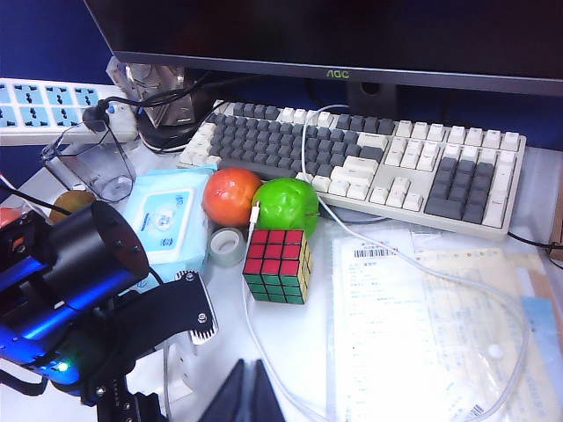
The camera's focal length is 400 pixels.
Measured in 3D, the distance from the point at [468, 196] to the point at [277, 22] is two hundred seventy millimetres.
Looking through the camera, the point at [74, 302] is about two hundred forty-nine millimetres away.
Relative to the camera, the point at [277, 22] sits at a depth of three hundred eighty-eight millimetres.
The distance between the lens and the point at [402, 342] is three hundred seventy-seven millimetres.
